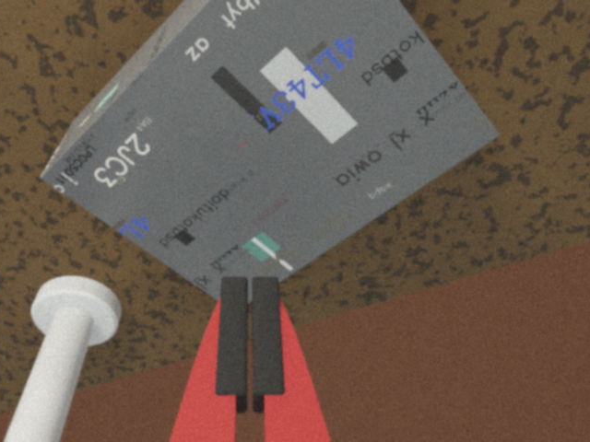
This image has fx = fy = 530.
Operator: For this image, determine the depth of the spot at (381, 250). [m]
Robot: 0.536 m from the camera.
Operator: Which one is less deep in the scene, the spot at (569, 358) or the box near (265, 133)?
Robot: I'd say the box near (265, 133).
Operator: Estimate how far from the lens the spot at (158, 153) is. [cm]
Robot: Close to 35.1 cm.
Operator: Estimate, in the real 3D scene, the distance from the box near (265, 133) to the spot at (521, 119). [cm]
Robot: Just about 23.5 cm.
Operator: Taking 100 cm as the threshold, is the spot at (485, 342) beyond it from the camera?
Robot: Yep.
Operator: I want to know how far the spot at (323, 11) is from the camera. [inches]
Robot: Approximately 11.9 in.
